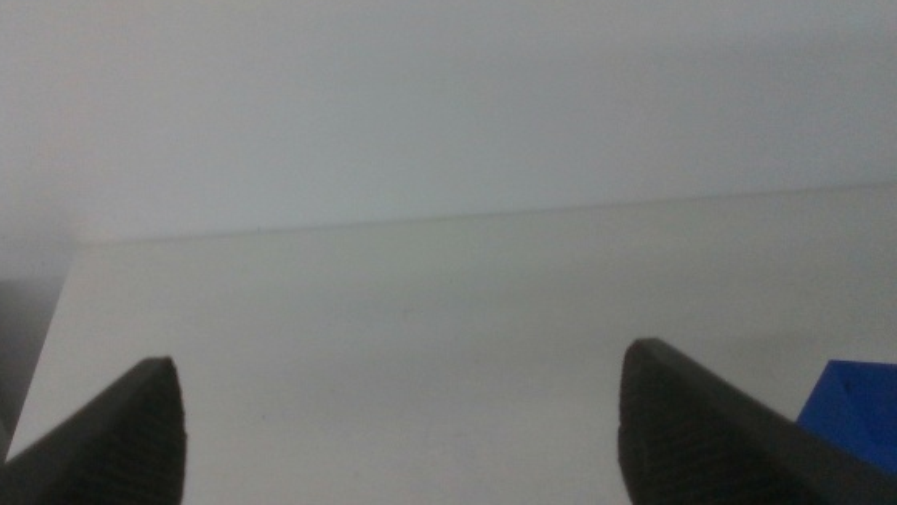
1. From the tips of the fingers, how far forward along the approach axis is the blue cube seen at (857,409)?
0.210 meters ahead.
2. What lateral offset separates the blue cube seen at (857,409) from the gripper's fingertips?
Approximately 0.242 meters right.
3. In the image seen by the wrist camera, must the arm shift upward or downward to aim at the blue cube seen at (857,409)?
Move down in the image.
